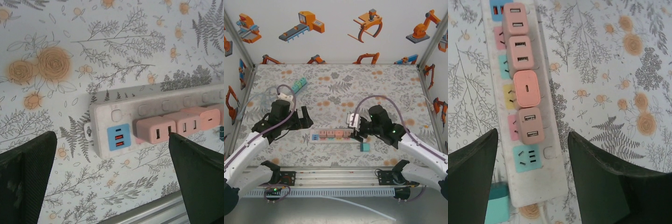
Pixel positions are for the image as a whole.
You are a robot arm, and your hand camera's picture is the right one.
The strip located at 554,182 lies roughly 5.0 in from the fingertips.
